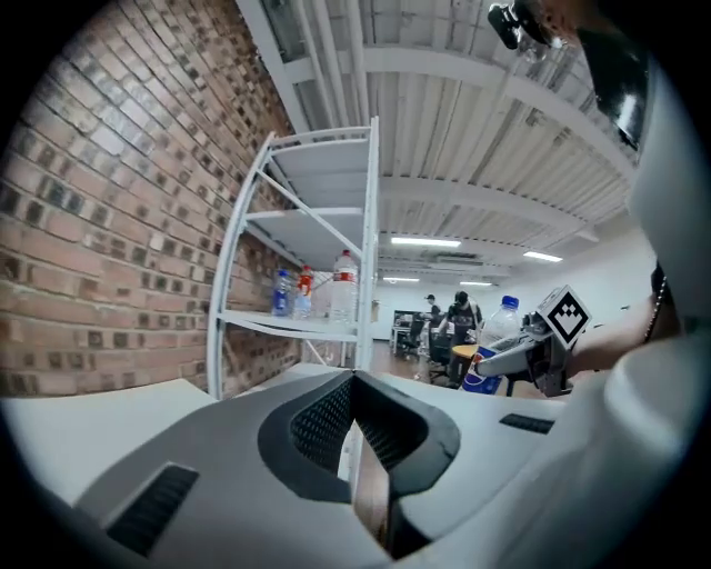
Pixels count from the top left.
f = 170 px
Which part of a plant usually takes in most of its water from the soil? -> The roots
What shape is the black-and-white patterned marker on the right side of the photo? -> The marker is square, tilted so that it looks like a diamond.
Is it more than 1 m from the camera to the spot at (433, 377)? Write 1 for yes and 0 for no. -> 1
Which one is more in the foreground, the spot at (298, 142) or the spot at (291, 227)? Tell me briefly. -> Should be the spot at (291, 227).
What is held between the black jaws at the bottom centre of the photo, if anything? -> The jaws don't appear to be holding any object.
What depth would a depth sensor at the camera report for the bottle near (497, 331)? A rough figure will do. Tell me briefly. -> Close to 0.2 m.
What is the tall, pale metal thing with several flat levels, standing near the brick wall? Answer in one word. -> Shelf
